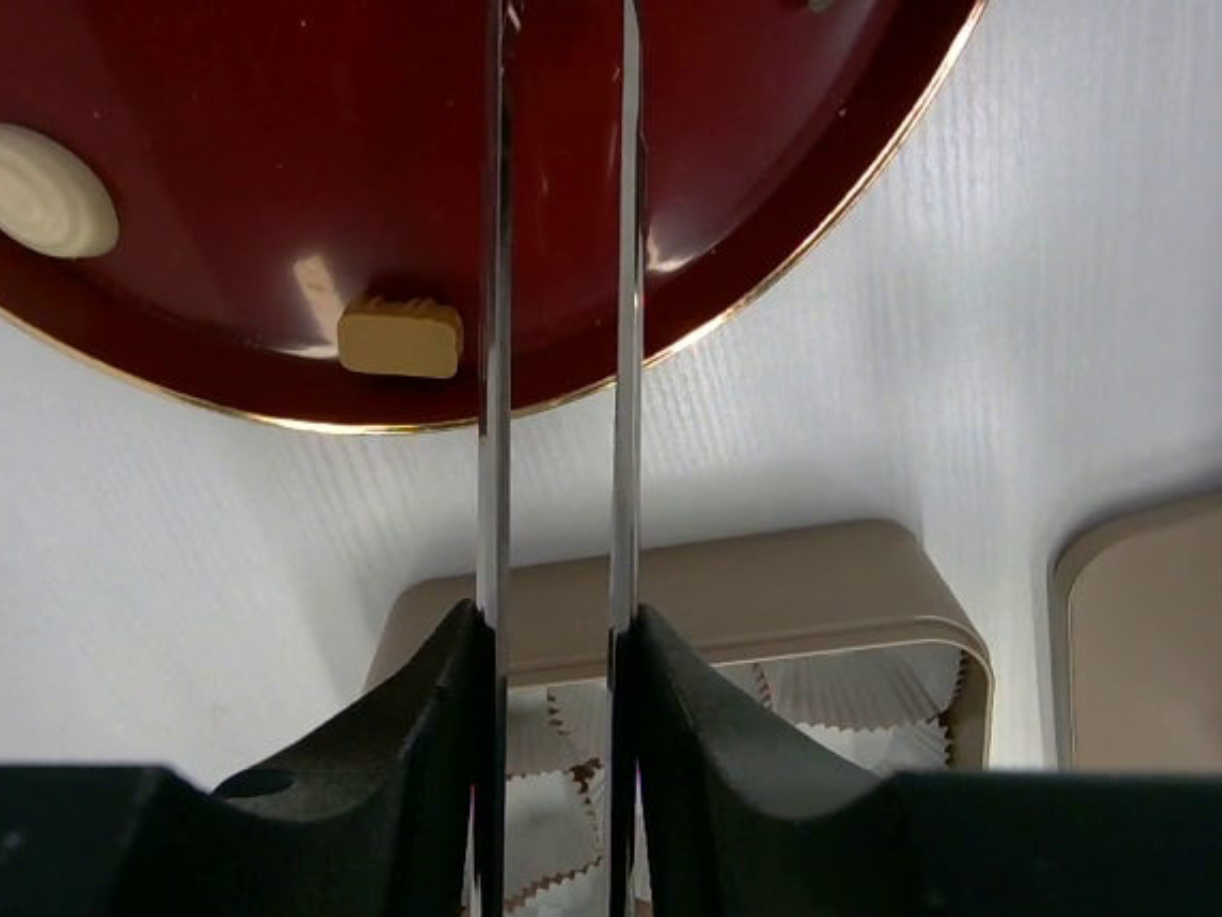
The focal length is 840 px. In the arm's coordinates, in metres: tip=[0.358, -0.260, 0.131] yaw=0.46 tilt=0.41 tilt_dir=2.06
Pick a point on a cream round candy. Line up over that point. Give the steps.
Cream round candy: pixel (20, 176)
Going straight down, the gripper lands at: (564, 406)
Gap right in the image: about -0.136 m
Gap up in the image: about 0.066 m
Image right, in the arm's axes = (cos(yaw), sin(yaw)) = (cos(0.46), sin(0.46)) = (0.896, 0.444)
Image up, in the arm's axes = (-sin(yaw), cos(yaw)) = (-0.444, 0.896)
Move = gap right * image right + gap up * image up = -0.136 * (0.896, 0.444) + 0.066 * (-0.444, 0.896) = (-0.151, -0.001) m
New position = tip + move = (0.358, -0.260) + (-0.151, -0.001) = (0.207, -0.261) m
Distance to move = sqrt((-0.151)^2 + (-0.001)^2) = 0.151 m
Lined up already (within 0.02 m)? 0.151 >= 0.02, so no
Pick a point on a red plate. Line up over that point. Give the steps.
Red plate: pixel (285, 148)
Going straight down, the gripper lands at: (564, 406)
Gap right in the image: about -0.072 m
Gap up in the image: about 0.071 m
Image right, in the arm's axes = (cos(yaw), sin(yaw)) = (cos(0.46), sin(0.46)) = (0.896, 0.444)
Image up, in the arm's axes = (-sin(yaw), cos(yaw)) = (-0.444, 0.896)
Move = gap right * image right + gap up * image up = -0.072 * (0.896, 0.444) + 0.071 * (-0.444, 0.896) = (-0.096, 0.032) m
New position = tip + move = (0.358, -0.260) + (-0.096, 0.032) = (0.262, -0.228) m
Distance to move = sqrt((-0.096)^2 + 0.032^2) = 0.101 m
Lined up already (within 0.02 m)? 0.101 >= 0.02, so no
